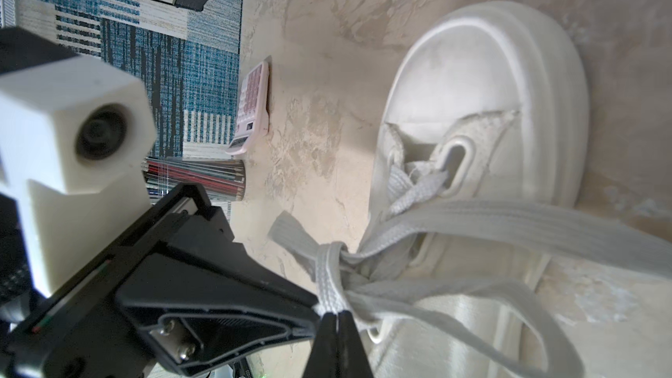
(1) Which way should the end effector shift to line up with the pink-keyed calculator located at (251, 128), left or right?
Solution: left
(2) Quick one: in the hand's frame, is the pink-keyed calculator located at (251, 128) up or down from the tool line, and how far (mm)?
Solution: 36 millimeters down
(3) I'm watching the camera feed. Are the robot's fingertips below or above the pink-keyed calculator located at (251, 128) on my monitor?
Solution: below
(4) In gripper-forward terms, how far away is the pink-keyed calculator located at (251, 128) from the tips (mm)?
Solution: ~350 millimeters
